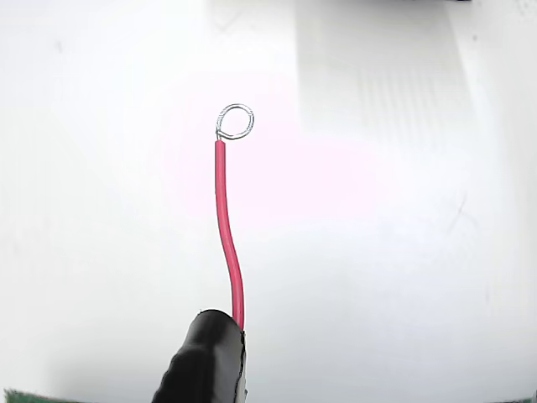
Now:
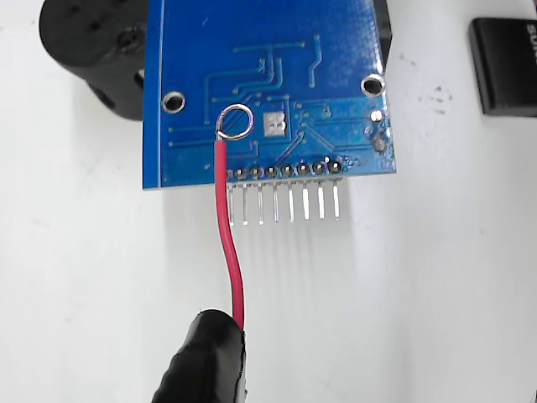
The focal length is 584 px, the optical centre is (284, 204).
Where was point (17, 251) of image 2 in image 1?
[130, 92]
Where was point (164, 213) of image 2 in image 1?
[295, 60]
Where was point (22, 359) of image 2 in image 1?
[113, 192]
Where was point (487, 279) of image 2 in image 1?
out of view
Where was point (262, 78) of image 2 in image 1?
out of view
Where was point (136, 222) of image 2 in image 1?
[267, 65]
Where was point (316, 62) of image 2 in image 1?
out of view
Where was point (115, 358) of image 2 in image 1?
[232, 181]
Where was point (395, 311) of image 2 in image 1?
[510, 144]
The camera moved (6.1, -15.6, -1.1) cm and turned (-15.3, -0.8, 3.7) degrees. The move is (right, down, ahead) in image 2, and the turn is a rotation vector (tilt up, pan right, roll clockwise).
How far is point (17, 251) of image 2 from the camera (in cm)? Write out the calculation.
In image 1: (130, 92)
Lens distortion: too large to triangulate
Estimated depth ~ 28.2 cm
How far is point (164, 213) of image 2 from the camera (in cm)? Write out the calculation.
In image 1: (295, 60)
Lens distortion: small
Corrected for the turn = (295, 60) rotated by (15.3, 0.8, -3.7) degrees = (289, -122)
Parallax in y = -122 - 213 = -335 px
Pixels from centre = -122 - 204 = -326 px
Depth = (focal length * move down - pixels from centre * move ahead) / parallax = (584 * (-15.6) - (-326) * (-1.1)) / (-335) = (-9110.4 - 358.6) / (-335) = -9469 / (-335) = 28.3 cm
